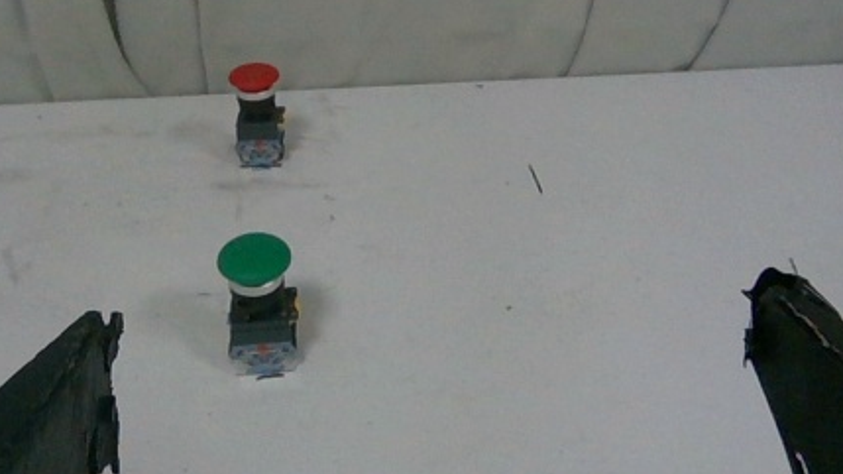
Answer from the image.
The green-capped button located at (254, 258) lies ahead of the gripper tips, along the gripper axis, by 24.4 centimetres.
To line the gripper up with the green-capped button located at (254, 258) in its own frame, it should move 5.2 centimetres left and 18.6 centimetres down.
